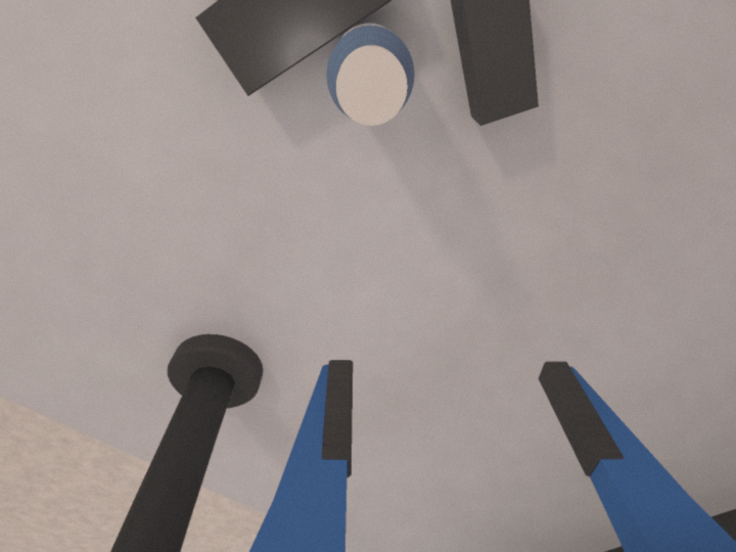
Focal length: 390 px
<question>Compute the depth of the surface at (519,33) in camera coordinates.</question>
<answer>0.221 m</answer>
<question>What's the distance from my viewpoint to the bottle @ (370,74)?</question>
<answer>0.163 m</answer>
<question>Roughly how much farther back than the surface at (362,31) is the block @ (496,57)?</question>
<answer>0.048 m</answer>
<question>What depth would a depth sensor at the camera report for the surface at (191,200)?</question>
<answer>0.306 m</answer>
